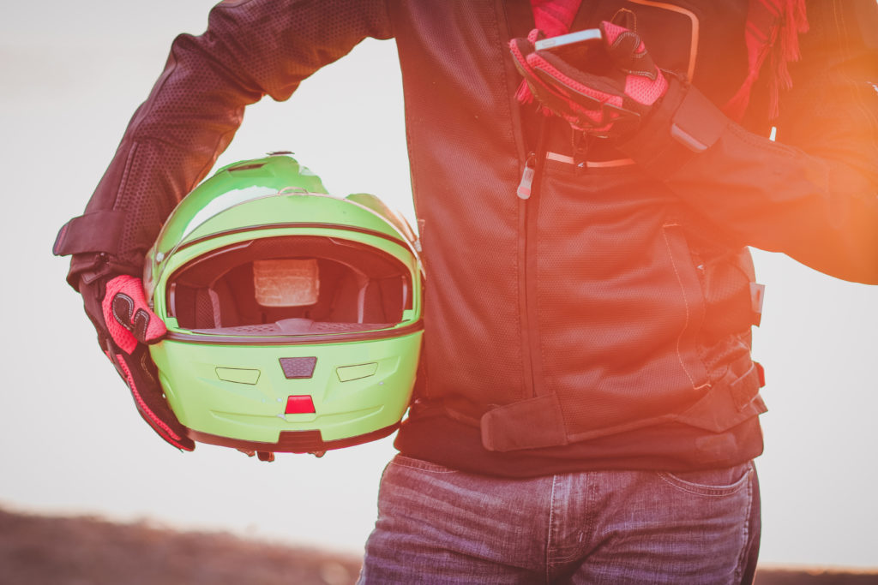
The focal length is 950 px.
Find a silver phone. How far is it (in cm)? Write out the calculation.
Position in the image: (568, 38)
Endpoints: (534, 46), (599, 32)
Span in the image = sqrt((599 - 534)^2 + (46 - 32)^2) = 66 px
Real span ≈ 5.5 cm
Depth = focal length * real span / span in the image = 950 * 5.5 / 66 = 79.2 cm
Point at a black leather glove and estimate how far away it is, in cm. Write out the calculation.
Position in the image: (132, 349)
Endpoints: (104, 278), (179, 448)
Span in the image = sqrt((179 - 104)^2 + (448 - 278)^2) = 186 px
Real span ≈ 18.5 cm
Depth = focal length * real span / span in the image = 950 * 18.5 / 186 = 94.5 cm
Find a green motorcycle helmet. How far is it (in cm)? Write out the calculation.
Position in the image: (285, 311)
Endpoints: (227, 166), (338, 447)
Span in the image = sqrt((338 - 227)^2 + (447 - 166)^2) = 302 px
Real span ≈ 31.2 cm
Depth = focal length * real span / span in the image = 950 * 31.2 / 302 = 98.1 cm
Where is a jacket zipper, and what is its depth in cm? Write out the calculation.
Position in the image: (528, 259)
Endpoints: (528, 396), (544, 119)
Span in the image = sqrt((544 - 528)^2 + (396 - 119)^2) = 277 px
Real span ≈ 24.8 cm
Depth = focal length * real span / span in the image = 950 * 24.8 / 277 = 85.1 cm
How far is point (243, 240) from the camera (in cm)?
97.1
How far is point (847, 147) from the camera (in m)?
0.868
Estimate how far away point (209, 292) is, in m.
1.035
